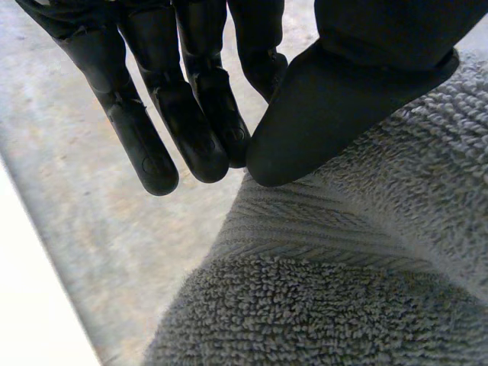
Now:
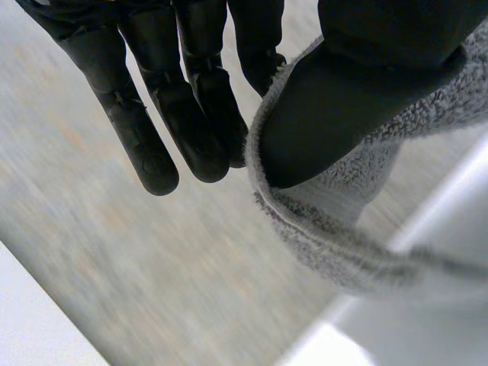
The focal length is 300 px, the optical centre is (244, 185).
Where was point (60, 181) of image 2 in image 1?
[84, 163]
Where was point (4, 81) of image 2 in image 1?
[59, 64]
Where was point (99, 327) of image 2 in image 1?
[84, 297]
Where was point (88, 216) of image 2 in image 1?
[99, 200]
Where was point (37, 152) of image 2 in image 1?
[71, 133]
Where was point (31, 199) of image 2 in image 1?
[55, 172]
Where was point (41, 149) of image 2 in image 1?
[75, 131]
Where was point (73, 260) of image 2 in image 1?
[77, 234]
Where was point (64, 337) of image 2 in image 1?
[53, 298]
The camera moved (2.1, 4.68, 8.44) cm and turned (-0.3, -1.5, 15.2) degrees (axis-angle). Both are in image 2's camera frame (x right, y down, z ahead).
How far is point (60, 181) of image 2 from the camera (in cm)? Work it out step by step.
Same point in image 1: (84, 163)
Lens distortion: small
With the camera's turn undone = (84, 163) rotated by (0.3, 1.5, -15.2) degrees = (93, 203)
Shift in x = 93 - 60 = 33 px
Pixels from centre = 93 - 244 = -151 px
Depth = (focal length * move right - pixels from centre * move ahead) / shift = (300 * 2.1 - (-151) * 8.44) / 33 = (630 - (-1274.44)) / 33 = 1904.44 / 33 = 57.7 cm
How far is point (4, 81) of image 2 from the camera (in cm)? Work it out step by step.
Same point in image 1: (59, 64)
Lens distortion: small
With the camera's turn undone = (59, 64) rotated by (0.3, 1.5, -15.2) degrees = (44, 115)
Shift in x = 44 - 4 = 40 px
Pixels from centre = 44 - 244 = -200 px
Depth = (focal length * move right - pixels from centre * move ahead) / shift = (300 * 2.1 - (-200) * 8.44) / 40 = (630 - (-1688)) / 40 = 2318 / 40 = 58.0 cm
